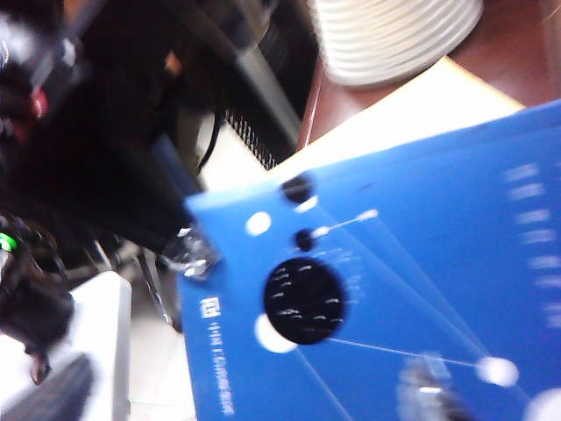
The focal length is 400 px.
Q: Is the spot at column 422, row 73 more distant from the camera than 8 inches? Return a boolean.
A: true
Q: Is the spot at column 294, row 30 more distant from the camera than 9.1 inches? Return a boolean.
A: true
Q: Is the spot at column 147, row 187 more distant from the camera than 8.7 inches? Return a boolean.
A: false
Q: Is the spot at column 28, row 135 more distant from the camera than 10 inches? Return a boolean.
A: false
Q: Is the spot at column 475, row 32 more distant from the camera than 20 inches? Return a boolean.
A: false
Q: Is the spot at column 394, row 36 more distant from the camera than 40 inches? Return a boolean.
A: false
